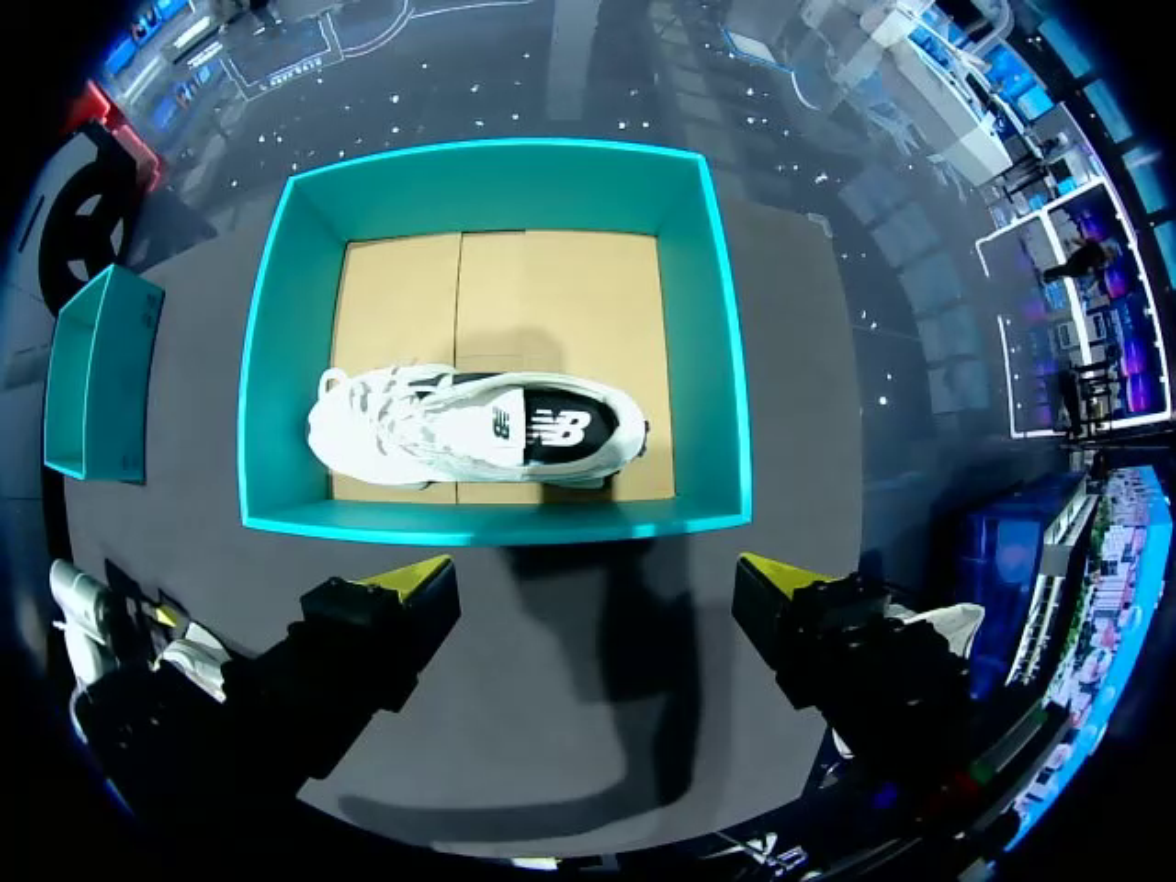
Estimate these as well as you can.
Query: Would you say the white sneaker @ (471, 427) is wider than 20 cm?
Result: no
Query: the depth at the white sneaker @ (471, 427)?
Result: 267 mm
